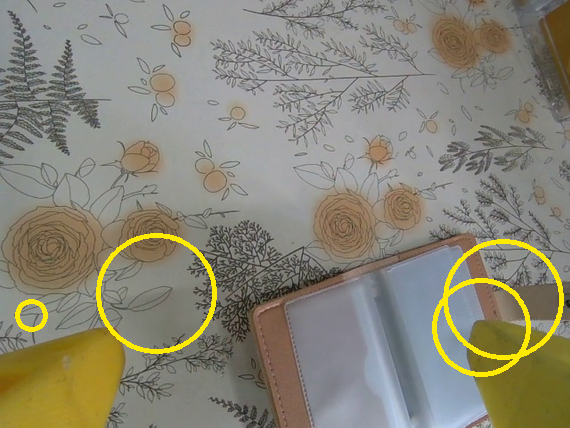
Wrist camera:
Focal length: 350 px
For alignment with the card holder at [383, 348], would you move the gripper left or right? For the card holder at [383, 348], it's right.
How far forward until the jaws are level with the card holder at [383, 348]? About 2.7 inches.
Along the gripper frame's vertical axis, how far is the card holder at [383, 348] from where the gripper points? 2.9 inches down in the tool frame.
